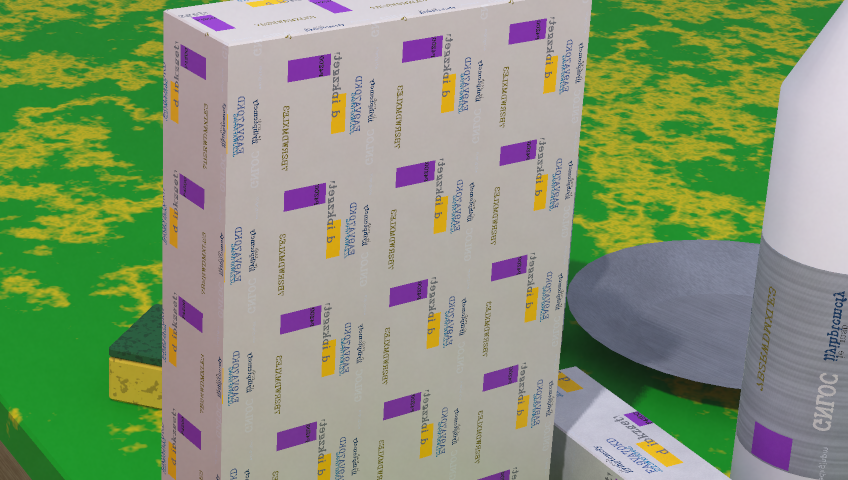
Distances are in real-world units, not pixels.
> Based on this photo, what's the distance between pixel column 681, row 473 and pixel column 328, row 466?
about 193mm
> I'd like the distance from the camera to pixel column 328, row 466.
about 963mm
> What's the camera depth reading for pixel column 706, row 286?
about 1336mm
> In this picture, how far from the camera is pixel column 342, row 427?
about 959mm
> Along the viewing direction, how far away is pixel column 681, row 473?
about 1038mm
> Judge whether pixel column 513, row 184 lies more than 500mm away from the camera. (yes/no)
yes
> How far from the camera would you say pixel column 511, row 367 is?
about 1013mm
